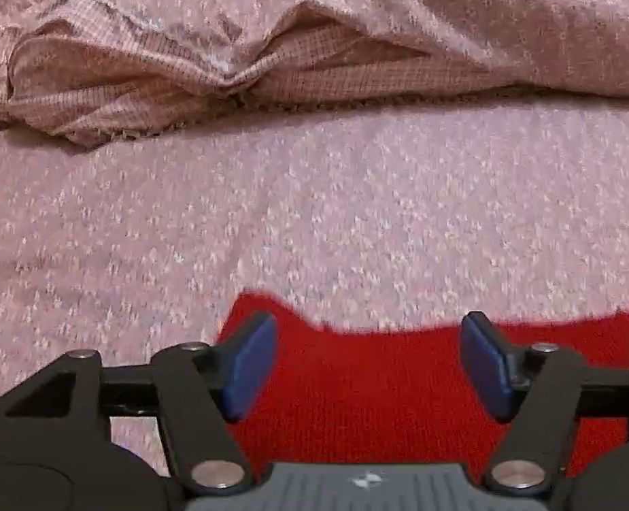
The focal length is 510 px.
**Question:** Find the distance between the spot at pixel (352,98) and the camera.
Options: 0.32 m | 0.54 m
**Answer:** 0.54 m

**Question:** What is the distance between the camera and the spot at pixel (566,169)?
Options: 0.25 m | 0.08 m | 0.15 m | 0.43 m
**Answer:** 0.43 m

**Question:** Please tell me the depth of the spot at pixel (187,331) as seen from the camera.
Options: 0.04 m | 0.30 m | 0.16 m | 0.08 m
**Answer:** 0.30 m

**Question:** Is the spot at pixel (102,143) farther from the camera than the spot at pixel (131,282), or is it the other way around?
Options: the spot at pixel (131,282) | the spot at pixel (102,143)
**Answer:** the spot at pixel (102,143)

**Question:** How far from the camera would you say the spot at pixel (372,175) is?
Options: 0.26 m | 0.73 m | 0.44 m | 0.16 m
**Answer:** 0.44 m

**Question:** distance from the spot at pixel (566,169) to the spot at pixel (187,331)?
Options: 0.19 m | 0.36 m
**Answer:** 0.36 m

